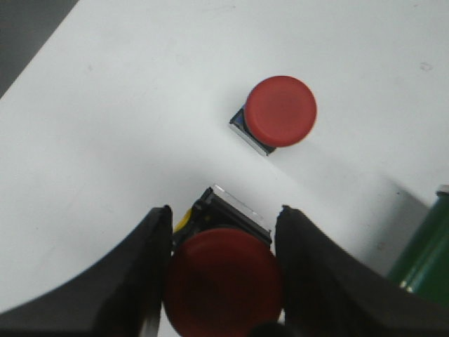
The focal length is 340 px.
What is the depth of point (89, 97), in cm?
24.8
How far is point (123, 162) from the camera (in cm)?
24.8
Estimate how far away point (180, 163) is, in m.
0.251
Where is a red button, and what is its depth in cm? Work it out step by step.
Position in the image: (281, 104)
Opposite edges: (244, 111), (316, 111)
Size in pixels = 316 − 244 = 72 px
Actual size ≈ 3.8 cm
Distance = focal length × actual size / size in pixels = 340 × 3.8 / 72 = 17.9 cm
